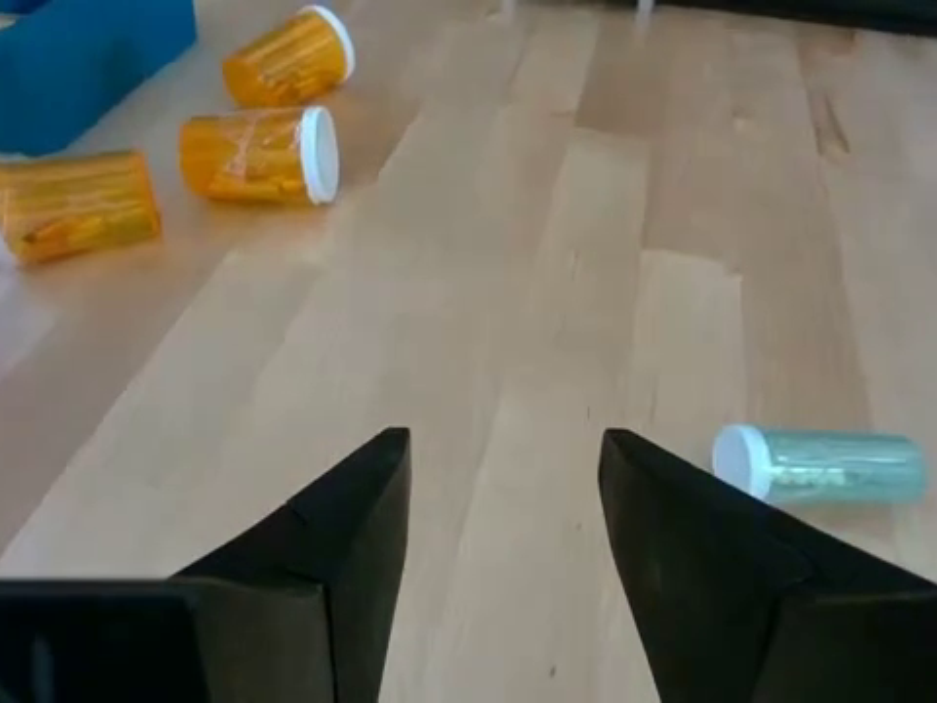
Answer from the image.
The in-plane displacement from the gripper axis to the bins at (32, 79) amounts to 0.222m to the left and 0.081m up.
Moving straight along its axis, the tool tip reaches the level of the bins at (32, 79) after 0.250m.
